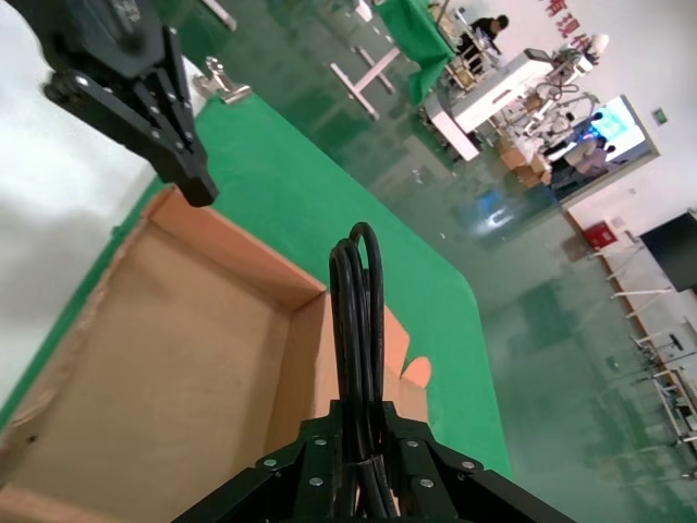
Input: In this image, is point (525, 397) over 5.8 ft away from the camera? (yes/no)
Output: yes
Input: how about point (241, 420), is it farther than 3 ft from the camera
(yes/no)
Output: no
Input: Along the viewing direction, how far away is point (534, 65)? Reply in plain English.
Output: The camera sees point (534, 65) at a depth of 13.1 ft.
Input: Give the depth of point (465, 203) relative to the camera. Reply in plain English.
Output: Relative to the camera, point (465, 203) sits at a depth of 13.4 ft.
Input: Of point (574, 50) and point (93, 78), which is a longer way from the camera? Reply in plain English.
Output: Comparing how far point (574, 50) and point (93, 78) are from the camera, the farther is point (574, 50).
